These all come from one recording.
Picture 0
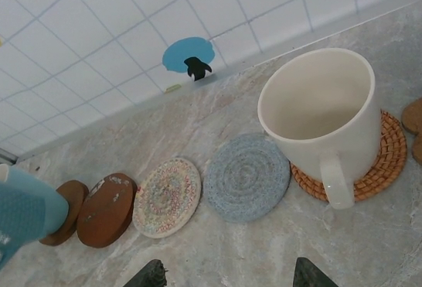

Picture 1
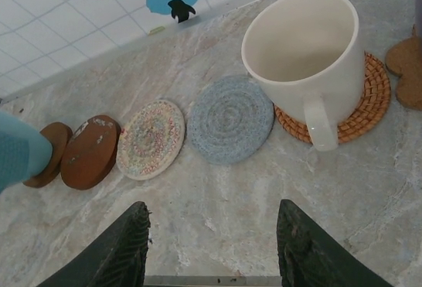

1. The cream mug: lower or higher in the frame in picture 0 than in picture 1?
Lower.
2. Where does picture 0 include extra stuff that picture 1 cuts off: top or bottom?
Top.
